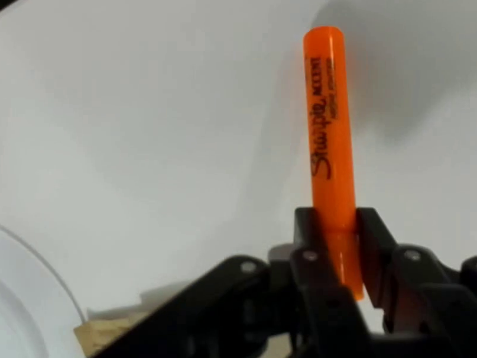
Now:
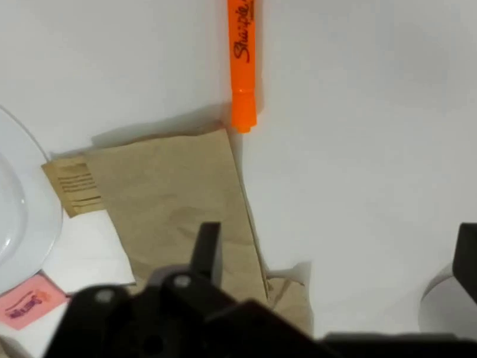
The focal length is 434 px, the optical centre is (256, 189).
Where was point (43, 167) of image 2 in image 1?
[76, 330]
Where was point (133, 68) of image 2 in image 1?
[199, 210]
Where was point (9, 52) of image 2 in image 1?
[52, 189]
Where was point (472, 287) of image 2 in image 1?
on the gripper
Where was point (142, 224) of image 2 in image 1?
out of view
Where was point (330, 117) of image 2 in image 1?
hidden
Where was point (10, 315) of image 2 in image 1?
out of view
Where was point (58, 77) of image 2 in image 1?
[106, 219]
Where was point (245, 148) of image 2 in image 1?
hidden
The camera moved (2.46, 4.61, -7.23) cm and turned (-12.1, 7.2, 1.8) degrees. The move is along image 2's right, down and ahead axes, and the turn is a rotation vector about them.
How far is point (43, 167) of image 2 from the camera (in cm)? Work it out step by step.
Match in image 1: (76, 330)
Lens distortion: small
With the camera's turn undone = (76, 330) rotated by (12.1, -7.2, -1.8) degrees = (22, 246)
Parallax in y = 246 - 167 = 79 px
Pixels from centre = 246 - 189 = 57 px
Depth = (focal length * move down - pixels from centre * move ahead) / parallax = (434 * 4.61 - 57 * (-7.23)) / 79 = (2000.74 - (-412.11)) / 79 = 2412.85 / 79 = 30.5 cm
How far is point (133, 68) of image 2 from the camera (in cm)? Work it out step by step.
Match in image 1: (199, 210)
Lens distortion: small
With the camera's turn undone = (199, 210) rotated by (12.1, -7.2, -1.8) degrees = (140, 120)
Parallax in y = 120 - 68 = 52 px
Pixels from centre = 120 - 189 = -69 px
Depth = (focal length * move down - pixels from centre * move ahead) / parallax = (434 * 4.61 - (-69) * (-7.23)) / 52 = (2000.74 - 498.87) / 52 = 1501.87 / 52 = 28.9 cm
